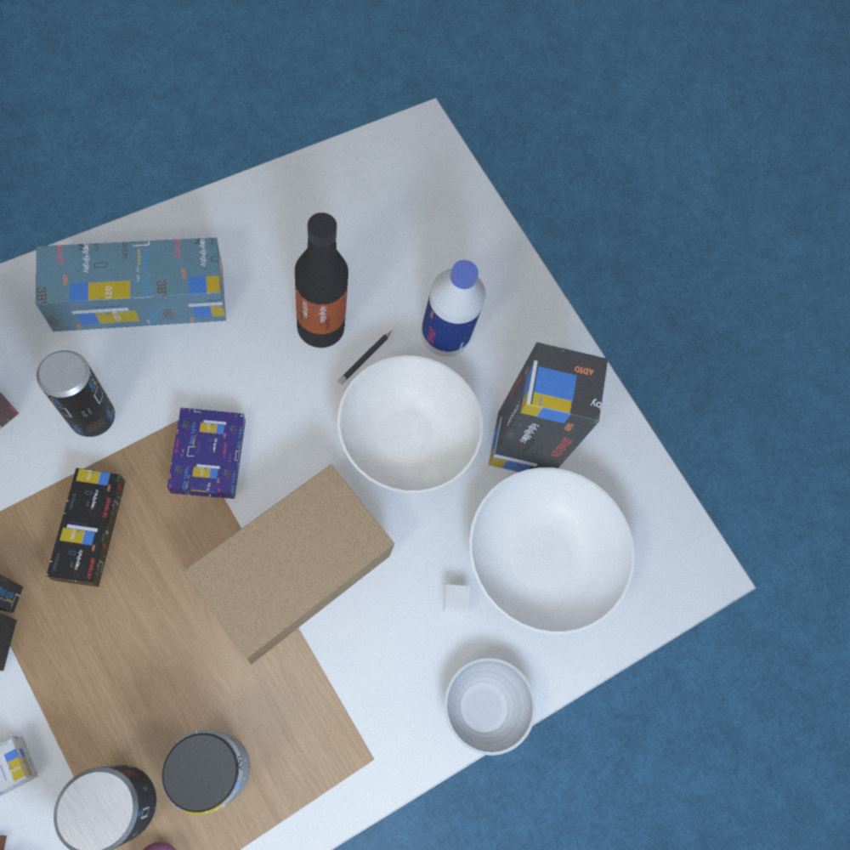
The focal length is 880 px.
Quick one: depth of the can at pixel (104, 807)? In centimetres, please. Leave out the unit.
80.1
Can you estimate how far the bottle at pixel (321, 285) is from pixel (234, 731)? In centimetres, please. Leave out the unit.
48.6
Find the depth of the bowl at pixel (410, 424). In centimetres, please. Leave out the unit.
107.5
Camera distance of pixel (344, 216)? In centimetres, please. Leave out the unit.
116.9
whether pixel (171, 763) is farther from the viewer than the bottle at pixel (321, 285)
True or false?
False.
